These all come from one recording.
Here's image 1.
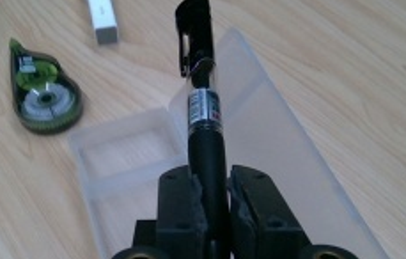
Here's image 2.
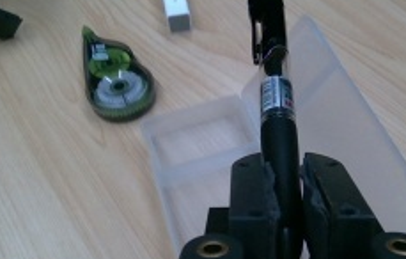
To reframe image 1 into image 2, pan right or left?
left
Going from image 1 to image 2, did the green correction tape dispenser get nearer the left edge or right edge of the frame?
right edge
